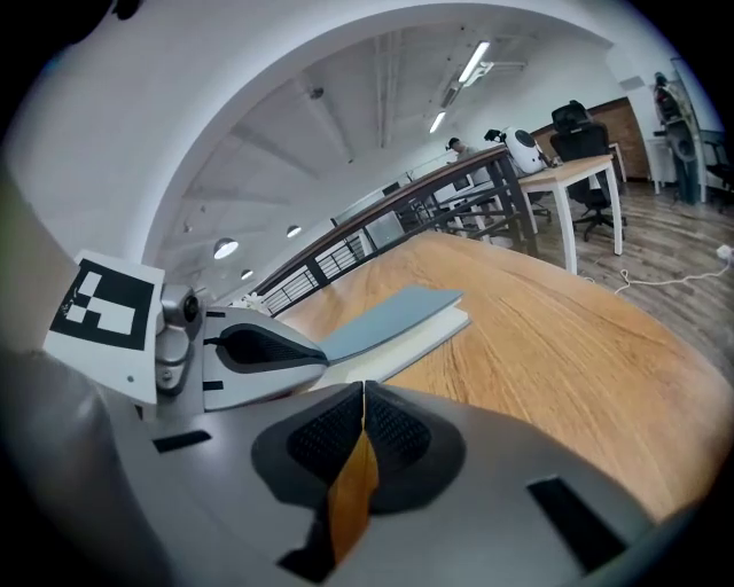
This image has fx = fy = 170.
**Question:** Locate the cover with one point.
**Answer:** (397, 320)

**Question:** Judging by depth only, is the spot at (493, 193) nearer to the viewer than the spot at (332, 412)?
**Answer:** no

